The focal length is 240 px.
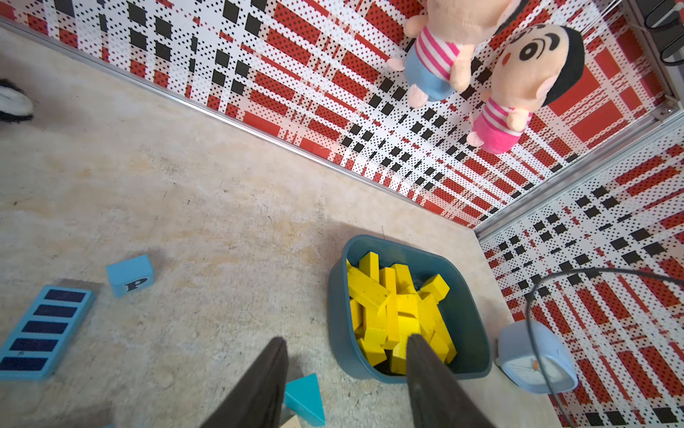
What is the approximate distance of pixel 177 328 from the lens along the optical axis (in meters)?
0.23

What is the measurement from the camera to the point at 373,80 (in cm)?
43.1

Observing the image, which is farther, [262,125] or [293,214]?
[262,125]

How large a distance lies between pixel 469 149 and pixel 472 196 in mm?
157

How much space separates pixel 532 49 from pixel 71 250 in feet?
1.84

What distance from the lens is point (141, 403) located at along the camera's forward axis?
0.619 ft

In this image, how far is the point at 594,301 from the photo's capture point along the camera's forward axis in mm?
519

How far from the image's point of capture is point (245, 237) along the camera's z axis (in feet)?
1.03

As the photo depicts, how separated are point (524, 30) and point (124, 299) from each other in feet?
1.91

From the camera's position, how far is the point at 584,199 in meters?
0.58

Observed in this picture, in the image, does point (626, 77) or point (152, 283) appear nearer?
point (152, 283)

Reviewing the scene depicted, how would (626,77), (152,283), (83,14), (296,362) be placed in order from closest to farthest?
(152,283) < (296,362) < (83,14) < (626,77)

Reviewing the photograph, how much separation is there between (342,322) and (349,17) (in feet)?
1.30

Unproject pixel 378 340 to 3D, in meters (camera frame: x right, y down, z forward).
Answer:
(0.038, 0.140, 0.278)

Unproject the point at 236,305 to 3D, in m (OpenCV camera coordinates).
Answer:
(-0.120, 0.096, 0.264)

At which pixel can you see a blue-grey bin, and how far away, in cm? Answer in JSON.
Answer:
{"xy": [337, 315], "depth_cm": 27.5}

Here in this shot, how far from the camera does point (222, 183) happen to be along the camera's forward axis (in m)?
0.34

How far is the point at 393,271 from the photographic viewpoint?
0.34 meters
